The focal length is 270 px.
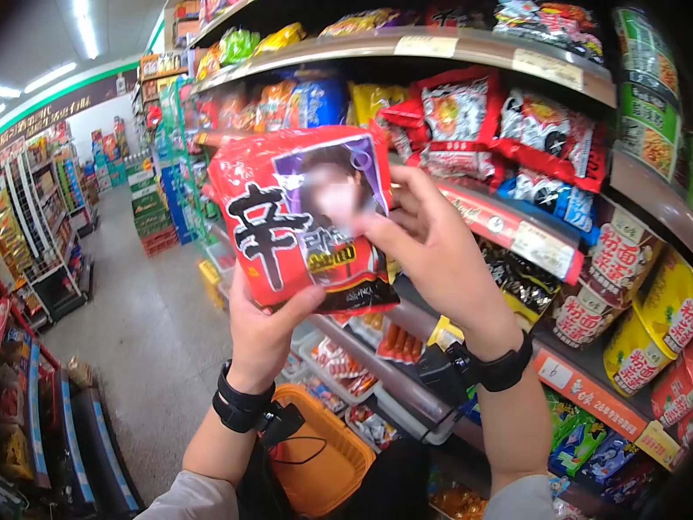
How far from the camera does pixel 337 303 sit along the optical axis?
24.5 centimetres

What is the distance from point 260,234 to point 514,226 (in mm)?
279

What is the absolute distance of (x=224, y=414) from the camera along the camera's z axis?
9.23 inches

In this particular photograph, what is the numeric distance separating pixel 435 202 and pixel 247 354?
0.200 metres

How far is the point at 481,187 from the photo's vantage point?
30.2 cm

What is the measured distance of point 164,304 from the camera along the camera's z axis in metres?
1.432

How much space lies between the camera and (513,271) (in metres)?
0.345

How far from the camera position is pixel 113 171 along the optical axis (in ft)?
12.866

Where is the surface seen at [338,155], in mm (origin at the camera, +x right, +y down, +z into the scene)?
(-5, -76, 184)

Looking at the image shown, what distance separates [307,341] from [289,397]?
0.257 metres

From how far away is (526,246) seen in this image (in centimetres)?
26.1

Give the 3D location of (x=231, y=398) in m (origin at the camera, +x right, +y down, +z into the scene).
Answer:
(-0.118, 0.146, 0.233)

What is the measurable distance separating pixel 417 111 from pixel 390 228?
243mm

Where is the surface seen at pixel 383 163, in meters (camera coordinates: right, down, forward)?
(0.029, -0.073, 0.193)

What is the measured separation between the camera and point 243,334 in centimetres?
22.1

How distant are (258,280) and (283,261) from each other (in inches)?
1.09

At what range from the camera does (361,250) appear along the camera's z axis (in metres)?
0.219
